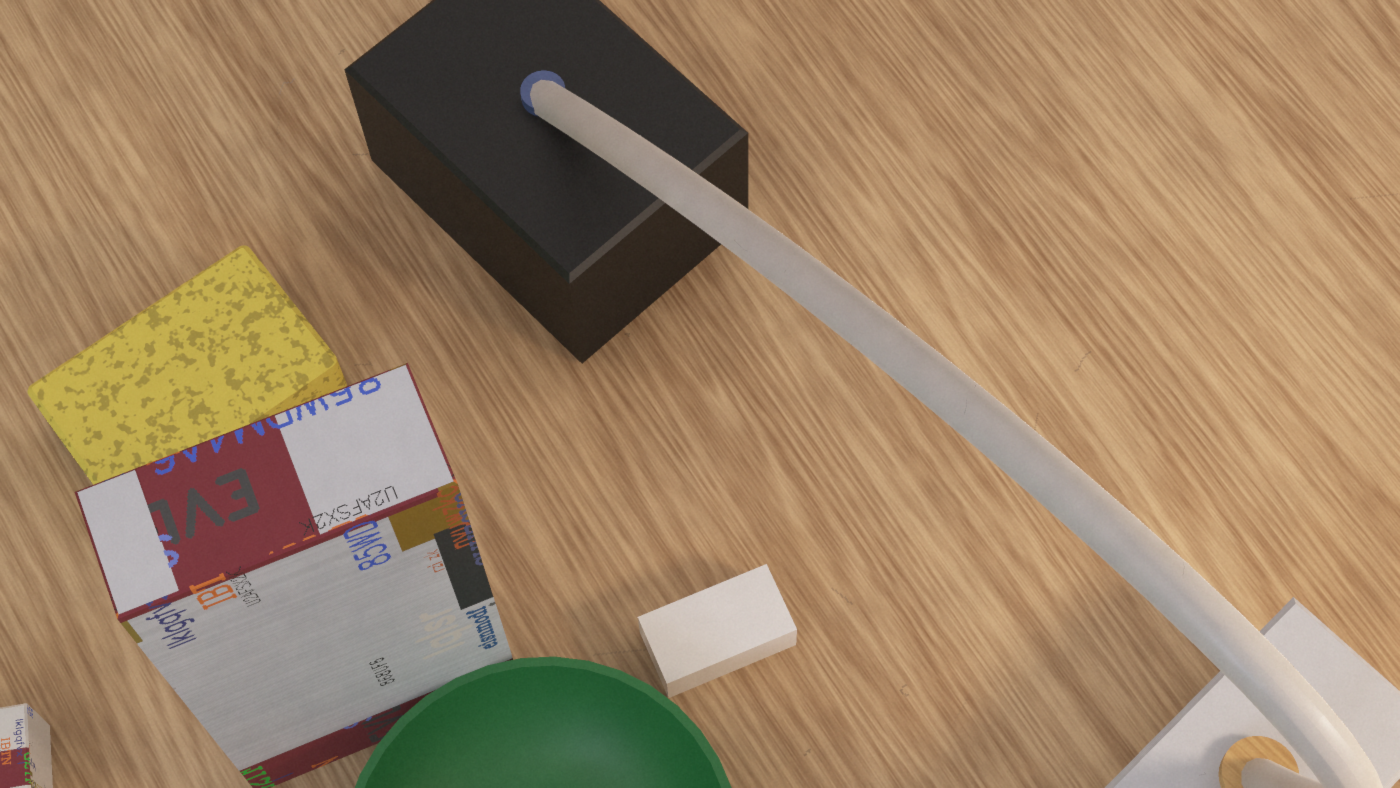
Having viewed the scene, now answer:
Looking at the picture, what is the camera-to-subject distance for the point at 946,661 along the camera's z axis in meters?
0.752

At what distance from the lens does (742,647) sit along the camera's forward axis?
73.8 cm

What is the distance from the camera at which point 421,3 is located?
0.860m

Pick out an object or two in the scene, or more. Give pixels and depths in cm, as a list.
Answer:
- box (301, 575): 59.8 cm
- block (717, 630): 74.0 cm

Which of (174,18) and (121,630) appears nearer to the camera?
(121,630)

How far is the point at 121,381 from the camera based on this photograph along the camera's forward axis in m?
0.764

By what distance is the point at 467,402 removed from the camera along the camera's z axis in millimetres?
793

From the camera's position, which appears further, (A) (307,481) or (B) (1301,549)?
(B) (1301,549)

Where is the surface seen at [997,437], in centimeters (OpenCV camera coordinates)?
(7.3, 1.1, 55.6)

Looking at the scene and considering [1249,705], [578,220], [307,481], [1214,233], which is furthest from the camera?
[1214,233]

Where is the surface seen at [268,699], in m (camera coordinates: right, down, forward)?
(-0.126, 0.090, 0.667)

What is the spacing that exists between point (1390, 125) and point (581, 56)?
0.979 feet

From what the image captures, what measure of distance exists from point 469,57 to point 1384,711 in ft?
1.195

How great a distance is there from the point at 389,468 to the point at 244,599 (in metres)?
0.053

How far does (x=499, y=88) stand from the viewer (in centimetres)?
76.7

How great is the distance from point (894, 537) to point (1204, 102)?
0.207m

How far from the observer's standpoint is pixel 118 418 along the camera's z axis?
0.759 m

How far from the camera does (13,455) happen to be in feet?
2.586
